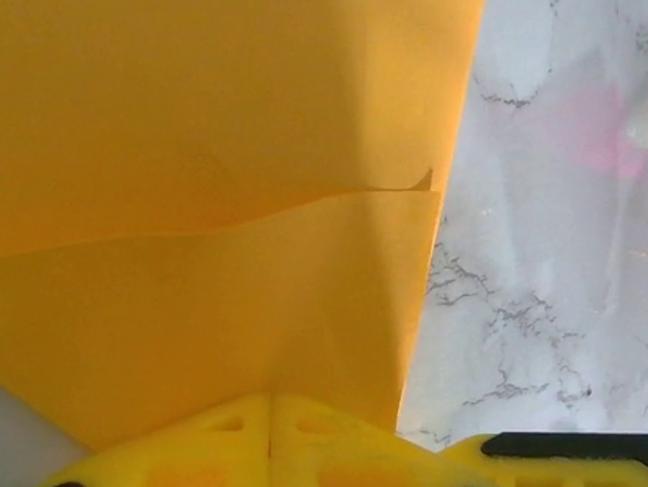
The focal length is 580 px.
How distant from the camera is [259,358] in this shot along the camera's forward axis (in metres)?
0.09

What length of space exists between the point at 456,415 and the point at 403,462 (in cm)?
7.4

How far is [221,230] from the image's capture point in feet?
0.25

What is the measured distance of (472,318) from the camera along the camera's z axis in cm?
13.4

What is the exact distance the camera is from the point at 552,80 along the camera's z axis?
0.13 meters

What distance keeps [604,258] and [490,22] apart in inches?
3.92

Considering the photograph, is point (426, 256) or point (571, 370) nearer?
point (426, 256)

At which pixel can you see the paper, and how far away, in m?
(133, 114), 0.065 m

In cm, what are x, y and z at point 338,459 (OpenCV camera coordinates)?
(0.2, 2.6, 7.0)

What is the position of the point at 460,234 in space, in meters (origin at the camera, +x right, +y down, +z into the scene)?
(0.028, -0.002, 0.121)

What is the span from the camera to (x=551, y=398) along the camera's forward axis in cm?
18.0

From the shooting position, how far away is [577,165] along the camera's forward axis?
0.15 metres

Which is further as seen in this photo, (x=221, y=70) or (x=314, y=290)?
(x=314, y=290)

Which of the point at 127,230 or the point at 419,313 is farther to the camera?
the point at 419,313

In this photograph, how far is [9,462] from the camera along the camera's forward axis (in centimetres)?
6.4

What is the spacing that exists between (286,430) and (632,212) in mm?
155

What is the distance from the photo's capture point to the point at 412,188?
4.08 inches

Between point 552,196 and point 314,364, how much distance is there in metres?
0.08
